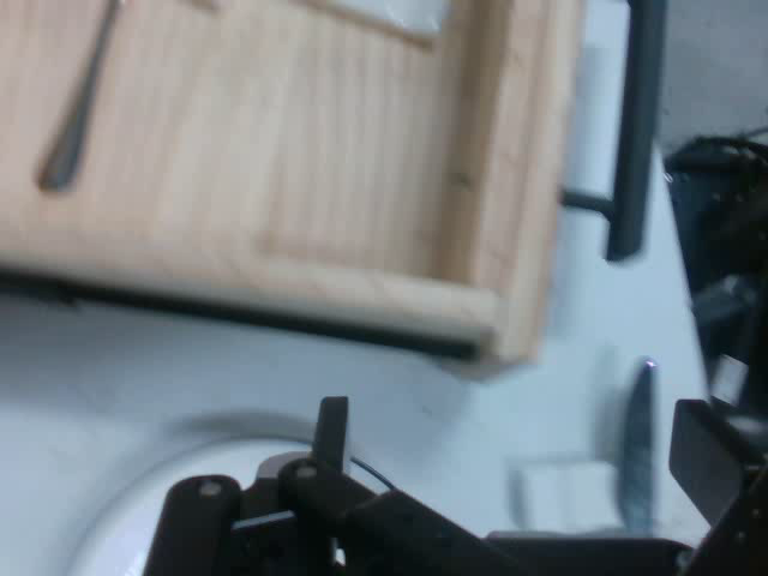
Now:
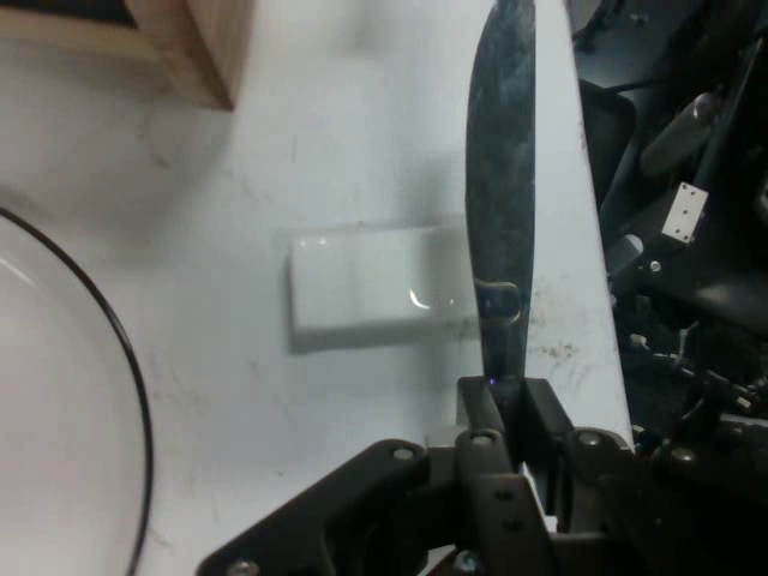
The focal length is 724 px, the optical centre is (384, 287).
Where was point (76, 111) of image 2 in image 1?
[371, 374]
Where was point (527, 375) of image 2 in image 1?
[680, 562]
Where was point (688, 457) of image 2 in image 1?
on the gripper
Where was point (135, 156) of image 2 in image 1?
[411, 406]
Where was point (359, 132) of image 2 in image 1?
[557, 389]
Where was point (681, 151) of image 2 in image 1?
[716, 315]
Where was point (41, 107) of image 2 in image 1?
[348, 372]
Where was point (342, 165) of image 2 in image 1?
[548, 412]
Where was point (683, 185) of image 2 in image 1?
[728, 357]
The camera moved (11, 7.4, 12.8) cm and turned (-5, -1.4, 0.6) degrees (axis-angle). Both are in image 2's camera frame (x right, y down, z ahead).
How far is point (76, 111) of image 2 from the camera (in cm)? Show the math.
Match in image 1: (371, 374)
Lens distortion: small
Without the rotation = (371, 374) rotated by (5, 1.4, -0.6) degrees = (389, 310)
Disparity in x = 389 - 76 = 313 px
Pixels from centre = 389 - 384 = 5 px
Depth = (focal length * move right - pixels from centre * move ahead) / disparity = (724 * 11 - 5 * 12.8) / 313 = (7964 - 64) / 313 = 7900 / 313 = 25.2 cm
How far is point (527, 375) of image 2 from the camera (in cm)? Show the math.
Match in image 1: (680, 562)
Lens distortion: small
Without the rotation = (680, 562) rotated by (5, 1.4, -0.6) degrees = (695, 491)
Disparity in x = 695 - 527 = 168 px
Pixels from centre = 695 - 384 = 311 px
Depth = (focal length * move right - pixels from centre * move ahead) / disparity = (724 * 11 - 311 * 12.8) / 168 = (7964 - 3980.8) / 168 = 3983.2 / 168 = 23.7 cm
